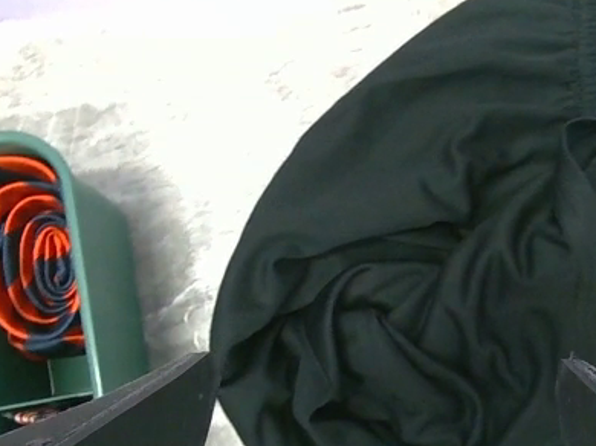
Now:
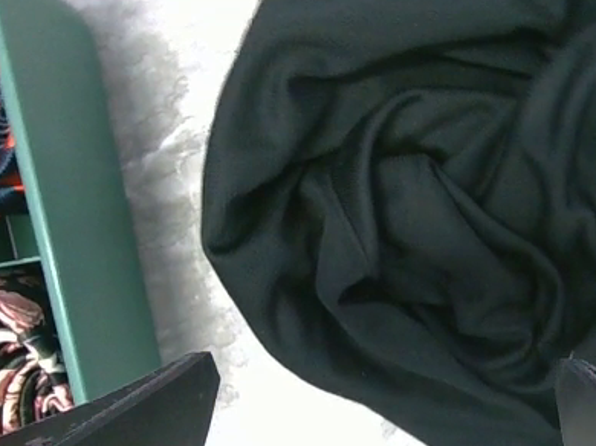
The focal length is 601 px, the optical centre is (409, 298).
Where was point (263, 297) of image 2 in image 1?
[253, 418]
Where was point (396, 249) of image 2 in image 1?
[354, 378]
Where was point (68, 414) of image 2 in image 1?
on the gripper
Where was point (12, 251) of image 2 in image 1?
[50, 385]
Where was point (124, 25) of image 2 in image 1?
[151, 213]
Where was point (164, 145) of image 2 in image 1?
[176, 301]
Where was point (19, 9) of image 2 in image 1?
[88, 219]
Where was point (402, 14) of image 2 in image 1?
[354, 216]
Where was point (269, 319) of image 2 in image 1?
[257, 436]
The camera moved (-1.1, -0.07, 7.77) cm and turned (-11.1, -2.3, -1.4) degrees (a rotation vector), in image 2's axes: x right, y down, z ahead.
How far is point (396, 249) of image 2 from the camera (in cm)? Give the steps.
Match in image 1: (354, 378)
Lens distortion: small
With the camera's turn undone = (354, 378) rotated by (11.1, 2.3, 1.4) degrees = (378, 260)
Parallax in x = 378 - 396 = -18 px
Pixels from centre = 378 - 409 = -31 px
Depth = (focal length · move right - pixels from centre · move ahead) / parallax = (601 · (-1.1) - (-31) · 7.77) / (-18) = (-661.1 - (-240.87)) / (-18) = -420.23 / (-18) = 23.3 cm
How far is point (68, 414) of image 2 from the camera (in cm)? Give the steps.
Match in image 1: it moves with the camera, so can't triangulate
Depth ≈ 10.1 cm
